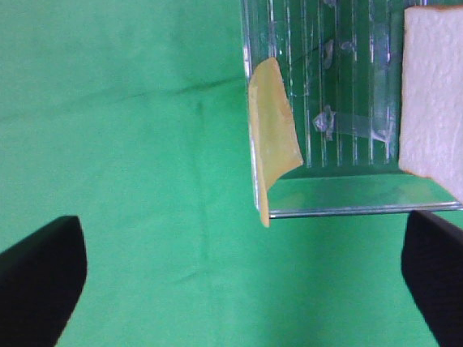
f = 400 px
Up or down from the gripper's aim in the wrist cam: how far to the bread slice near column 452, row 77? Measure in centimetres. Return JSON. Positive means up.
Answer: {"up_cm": 2.5}
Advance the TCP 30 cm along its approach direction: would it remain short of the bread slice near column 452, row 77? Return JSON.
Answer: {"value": false}
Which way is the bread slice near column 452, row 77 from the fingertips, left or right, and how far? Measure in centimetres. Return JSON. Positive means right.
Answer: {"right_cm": 11.4}
